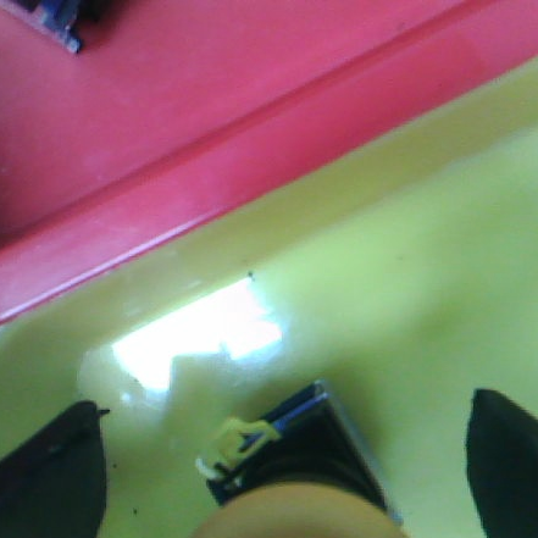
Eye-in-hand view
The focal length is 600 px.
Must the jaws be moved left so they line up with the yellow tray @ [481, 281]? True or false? false
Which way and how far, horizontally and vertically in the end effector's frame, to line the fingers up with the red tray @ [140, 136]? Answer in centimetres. left by 3.8cm, up by 5.2cm
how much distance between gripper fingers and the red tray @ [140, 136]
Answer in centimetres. approximately 8.7cm
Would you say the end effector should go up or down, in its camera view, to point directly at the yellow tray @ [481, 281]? up
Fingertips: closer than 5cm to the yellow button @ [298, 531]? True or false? true
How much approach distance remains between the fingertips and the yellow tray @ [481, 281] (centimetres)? approximately 4.1cm
